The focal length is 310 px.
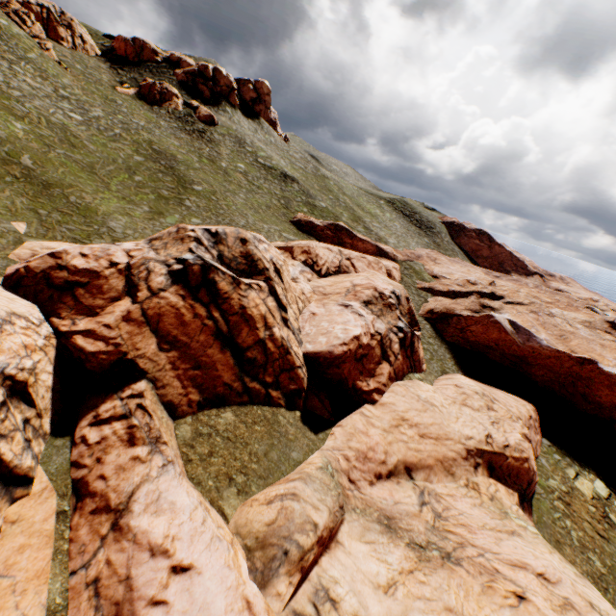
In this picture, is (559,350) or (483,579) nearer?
(483,579)

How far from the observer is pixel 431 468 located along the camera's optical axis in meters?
19.9

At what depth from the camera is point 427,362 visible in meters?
32.8

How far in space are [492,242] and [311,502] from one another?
259 ft

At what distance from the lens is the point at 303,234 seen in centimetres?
4322

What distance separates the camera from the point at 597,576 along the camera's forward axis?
2098 centimetres

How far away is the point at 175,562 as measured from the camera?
36.7ft

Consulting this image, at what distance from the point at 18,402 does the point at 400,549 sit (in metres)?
17.9

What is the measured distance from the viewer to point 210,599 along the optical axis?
10531 mm

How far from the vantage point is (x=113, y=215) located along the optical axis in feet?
84.9

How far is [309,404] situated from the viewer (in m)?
21.0

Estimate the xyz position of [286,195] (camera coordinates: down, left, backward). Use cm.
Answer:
(-1786, 345, -4906)

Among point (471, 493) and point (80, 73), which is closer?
point (471, 493)

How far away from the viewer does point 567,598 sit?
41.2 ft

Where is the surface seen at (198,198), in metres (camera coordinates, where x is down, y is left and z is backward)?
(-12.27, 12.27, -34.59)

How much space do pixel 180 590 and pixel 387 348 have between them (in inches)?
750

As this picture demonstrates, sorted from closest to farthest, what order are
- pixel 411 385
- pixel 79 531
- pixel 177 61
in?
1. pixel 79 531
2. pixel 411 385
3. pixel 177 61

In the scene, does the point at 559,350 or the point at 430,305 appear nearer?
the point at 559,350

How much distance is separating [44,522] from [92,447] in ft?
9.12

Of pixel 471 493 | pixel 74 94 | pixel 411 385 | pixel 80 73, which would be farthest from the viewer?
pixel 80 73

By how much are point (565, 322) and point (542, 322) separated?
5575 millimetres

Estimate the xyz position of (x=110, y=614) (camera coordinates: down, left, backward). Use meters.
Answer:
(10.09, 6.51, -10.13)

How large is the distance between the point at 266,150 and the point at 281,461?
2150 inches
